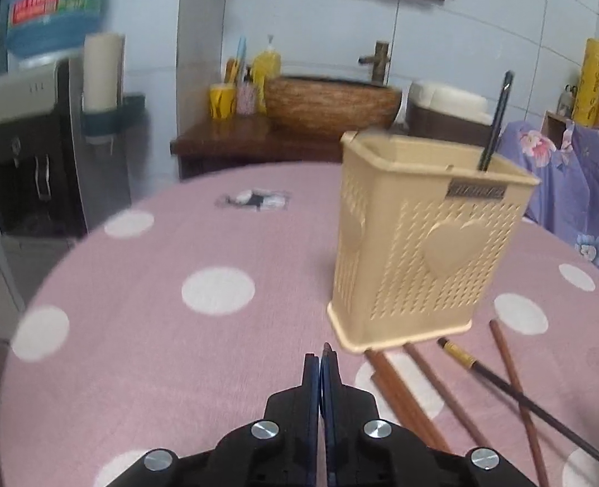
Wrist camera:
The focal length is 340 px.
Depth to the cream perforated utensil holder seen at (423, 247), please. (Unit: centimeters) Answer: ~21.6 cm
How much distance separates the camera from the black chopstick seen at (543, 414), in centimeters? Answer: ~19.2 cm
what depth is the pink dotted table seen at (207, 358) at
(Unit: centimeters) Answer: ~24.8 cm
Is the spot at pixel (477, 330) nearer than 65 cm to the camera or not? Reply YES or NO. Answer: YES
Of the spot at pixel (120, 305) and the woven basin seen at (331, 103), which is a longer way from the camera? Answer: The woven basin seen at (331, 103)
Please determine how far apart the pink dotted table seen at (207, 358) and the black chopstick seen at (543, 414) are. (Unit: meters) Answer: ~0.271 m
